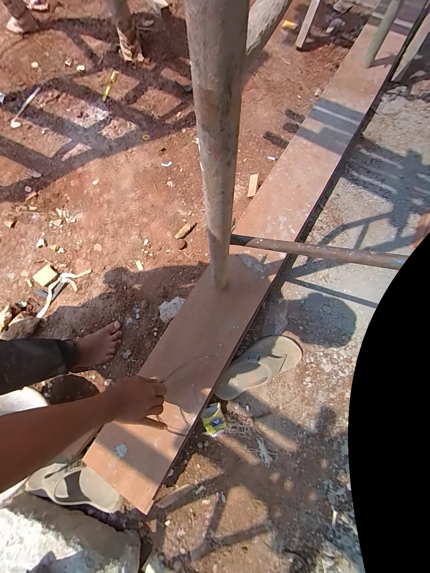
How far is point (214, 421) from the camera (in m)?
0.67
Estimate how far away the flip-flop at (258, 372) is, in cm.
72.9
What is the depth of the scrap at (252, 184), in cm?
93.5
